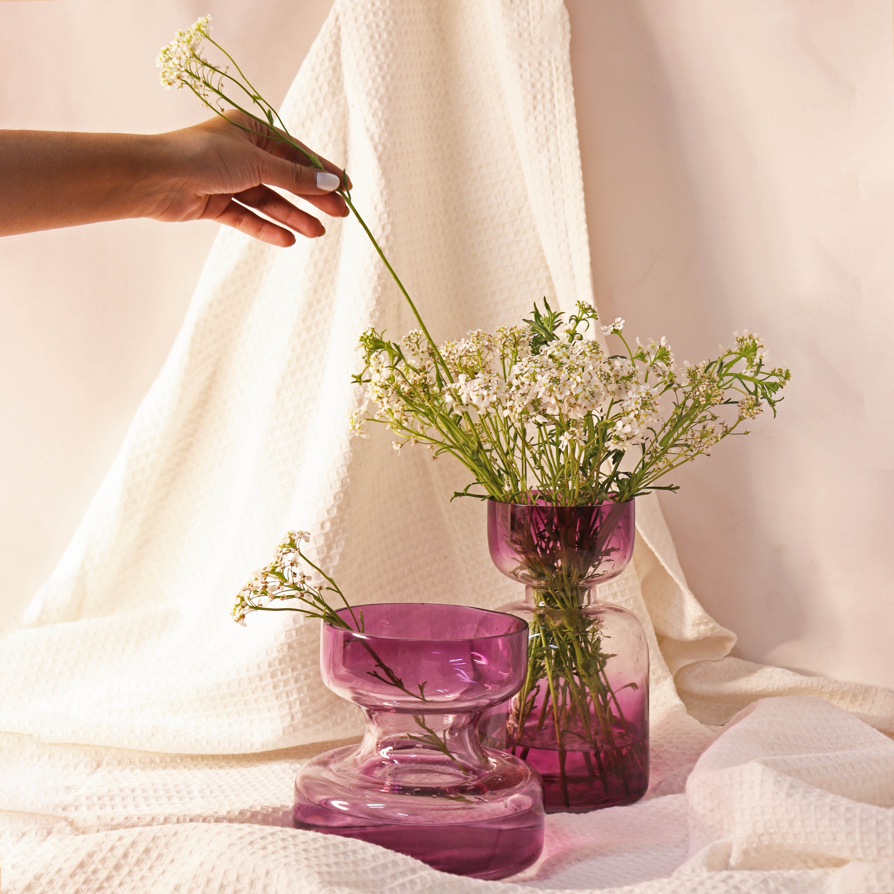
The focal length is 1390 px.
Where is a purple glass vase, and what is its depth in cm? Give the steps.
Position in the image: (575, 655)
Endpoints: (559, 508), (591, 808)
Apparent size = sqrt((591 - 559)^2 + (808 - 508)^2) = 302 px
Real size: about 25.0 cm
Depth = focal length * real size / apparent size = 1390 * 25.0 / 302 = 115.1 cm
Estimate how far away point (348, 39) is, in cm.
136.3
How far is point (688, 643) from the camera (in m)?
1.40
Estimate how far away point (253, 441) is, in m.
1.41
